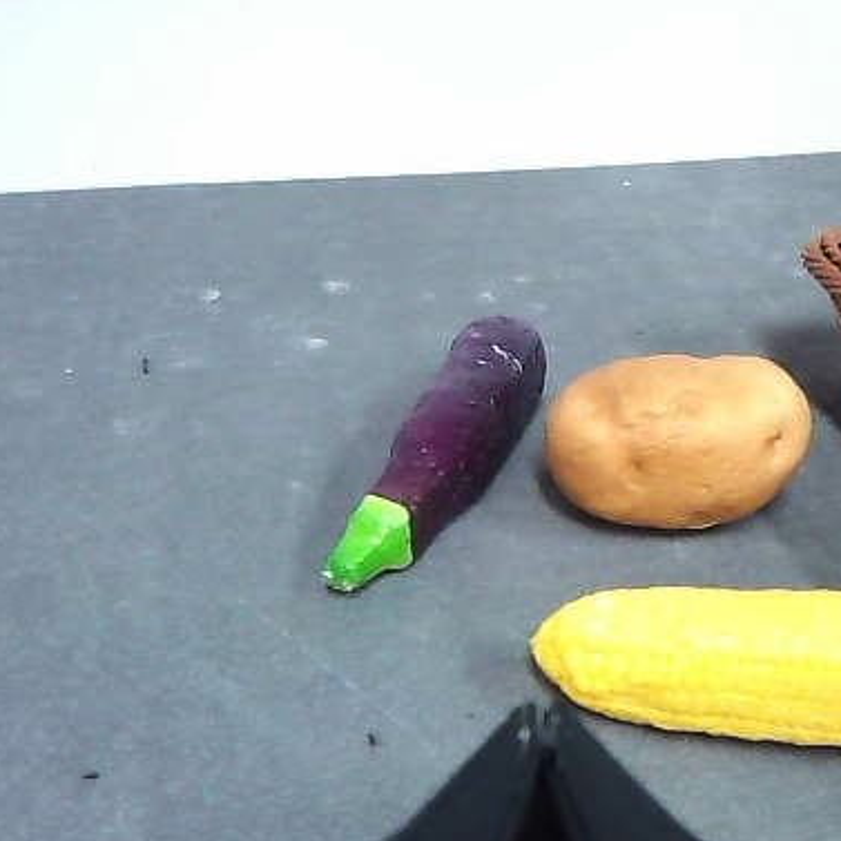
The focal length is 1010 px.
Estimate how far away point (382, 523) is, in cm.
32.6
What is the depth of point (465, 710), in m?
0.289
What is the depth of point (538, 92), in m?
0.712
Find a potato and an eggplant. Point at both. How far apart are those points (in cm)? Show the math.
Potato: pixel (665, 440), depth ≈ 33.3 cm
Eggplant: pixel (462, 429), depth ≈ 36.1 cm
Difference across the image ≈ 6.9 cm
Depth difference = 36.1 - 33.3 = 2.8 cm
Distance = √(difference across the image² + depth difference²) = √(6.9² + 2.8²) = 7.4 cm
